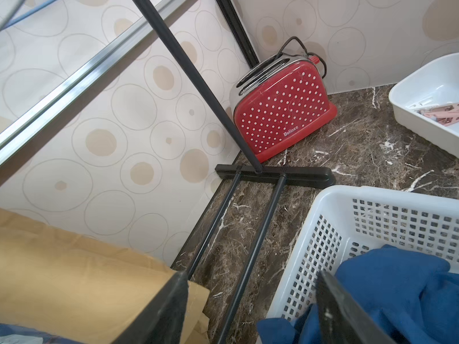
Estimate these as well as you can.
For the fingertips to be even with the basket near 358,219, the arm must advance 191 millimeters.
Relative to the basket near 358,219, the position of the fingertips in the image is lower.
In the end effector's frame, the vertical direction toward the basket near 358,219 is down.
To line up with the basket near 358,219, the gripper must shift right.
